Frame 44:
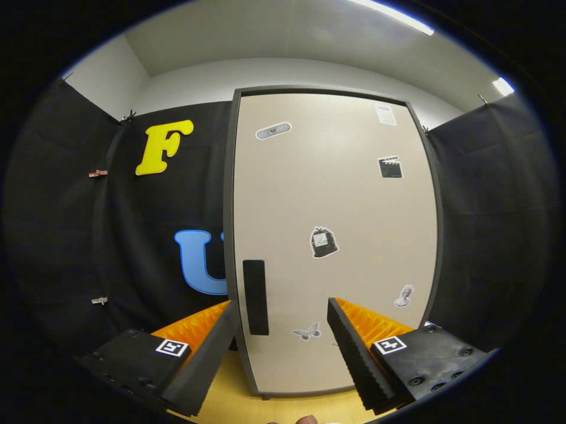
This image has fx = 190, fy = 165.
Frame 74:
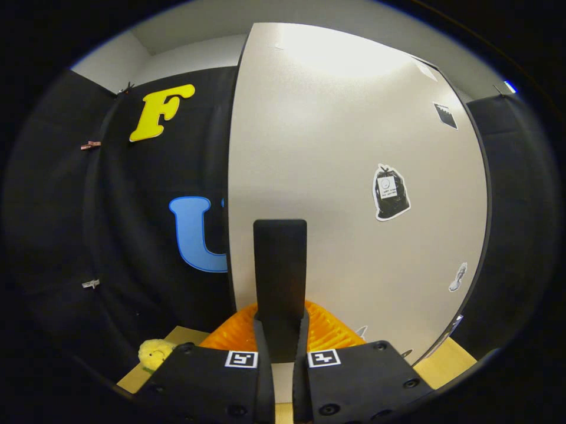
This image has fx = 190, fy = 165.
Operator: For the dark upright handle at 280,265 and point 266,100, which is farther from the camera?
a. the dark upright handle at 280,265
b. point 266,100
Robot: b.
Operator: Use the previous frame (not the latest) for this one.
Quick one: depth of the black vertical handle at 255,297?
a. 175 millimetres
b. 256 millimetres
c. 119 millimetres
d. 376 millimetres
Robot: b.
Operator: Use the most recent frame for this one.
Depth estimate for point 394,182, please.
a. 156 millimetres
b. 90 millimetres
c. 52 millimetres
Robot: a.
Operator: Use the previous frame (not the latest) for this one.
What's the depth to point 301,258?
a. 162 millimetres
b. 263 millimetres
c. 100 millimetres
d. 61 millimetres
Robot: b.
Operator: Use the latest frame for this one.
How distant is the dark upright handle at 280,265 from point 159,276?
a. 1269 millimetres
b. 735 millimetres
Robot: b.
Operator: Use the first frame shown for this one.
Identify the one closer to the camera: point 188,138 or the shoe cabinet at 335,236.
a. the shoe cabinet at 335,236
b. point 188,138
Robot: a.
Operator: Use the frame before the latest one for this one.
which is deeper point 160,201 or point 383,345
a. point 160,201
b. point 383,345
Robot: a.
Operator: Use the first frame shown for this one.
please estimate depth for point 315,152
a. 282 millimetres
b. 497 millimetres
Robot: a.
